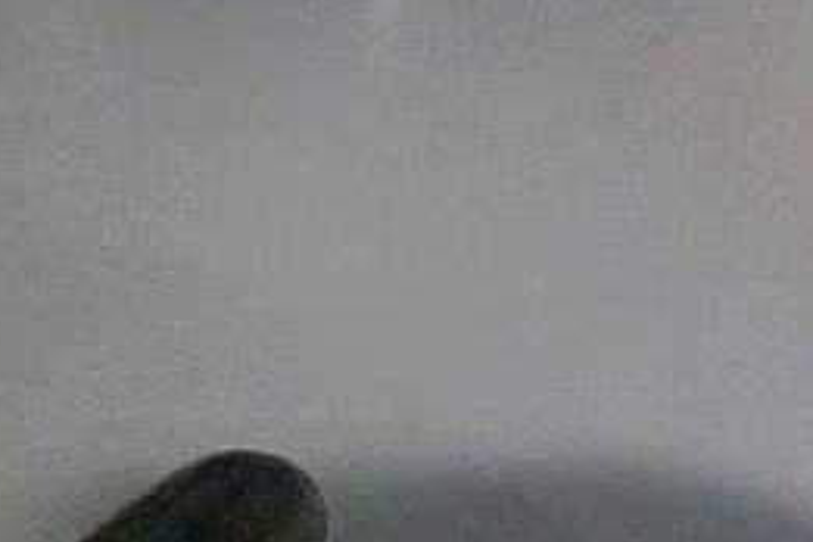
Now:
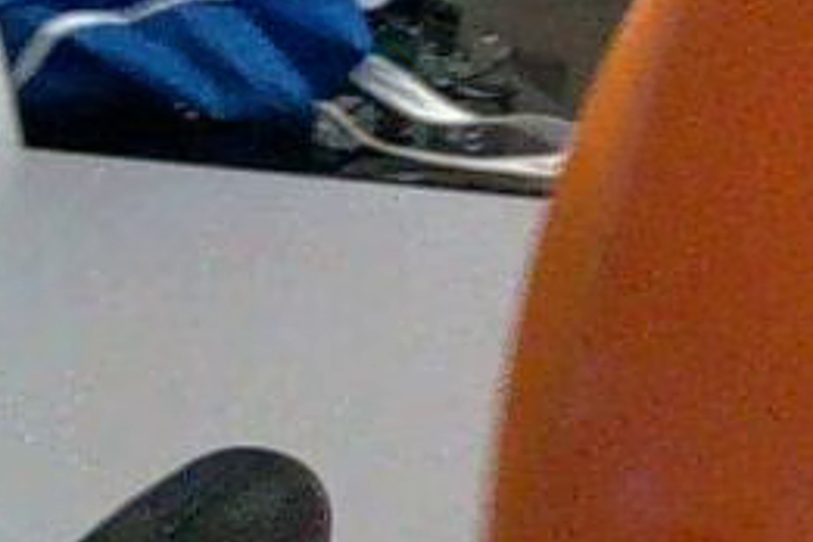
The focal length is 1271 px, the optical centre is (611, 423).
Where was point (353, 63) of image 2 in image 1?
out of view
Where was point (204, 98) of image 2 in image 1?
out of view
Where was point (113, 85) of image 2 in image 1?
out of view
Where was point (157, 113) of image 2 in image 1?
out of view
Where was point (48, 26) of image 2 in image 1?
out of view
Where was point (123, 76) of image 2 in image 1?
out of view
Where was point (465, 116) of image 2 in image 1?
out of view
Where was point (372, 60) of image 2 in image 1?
out of view
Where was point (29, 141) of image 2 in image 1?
out of view
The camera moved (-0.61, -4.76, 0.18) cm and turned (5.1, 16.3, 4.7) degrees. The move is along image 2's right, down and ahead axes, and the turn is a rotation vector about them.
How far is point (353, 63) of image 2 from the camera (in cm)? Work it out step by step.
In image 1: out of view, so can't triangulate
Estimated depth ≈ 77.0 cm
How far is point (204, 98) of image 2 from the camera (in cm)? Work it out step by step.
In image 1: out of view, so can't triangulate
Estimated depth ≈ 68.9 cm
